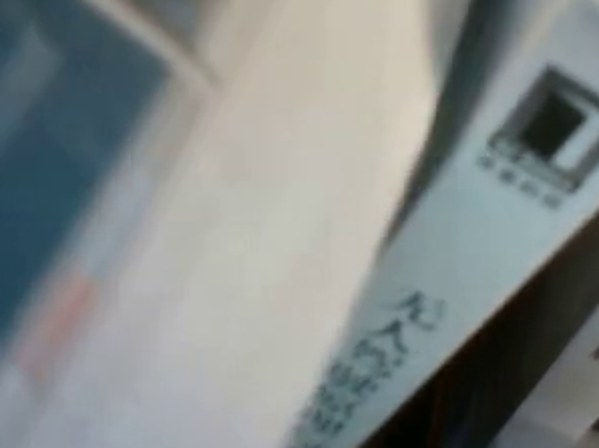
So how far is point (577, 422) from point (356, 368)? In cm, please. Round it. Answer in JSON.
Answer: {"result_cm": 9}
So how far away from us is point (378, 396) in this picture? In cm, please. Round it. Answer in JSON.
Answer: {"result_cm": 16}
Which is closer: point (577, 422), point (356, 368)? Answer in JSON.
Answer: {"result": "point (356, 368)"}
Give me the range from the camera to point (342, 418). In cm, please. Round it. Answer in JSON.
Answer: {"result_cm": 16}
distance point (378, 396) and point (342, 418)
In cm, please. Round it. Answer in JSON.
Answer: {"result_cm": 1}
